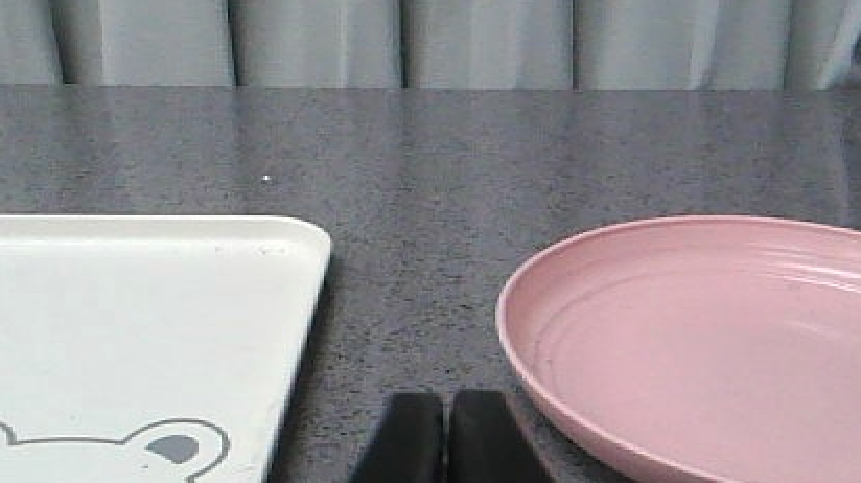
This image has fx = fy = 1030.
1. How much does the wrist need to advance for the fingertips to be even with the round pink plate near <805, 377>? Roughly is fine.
0.22 m forward.
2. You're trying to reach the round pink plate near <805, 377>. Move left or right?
Should be right.
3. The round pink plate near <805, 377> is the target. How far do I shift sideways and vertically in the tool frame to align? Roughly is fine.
You'd move 0.13 m right and 0.12 m down.
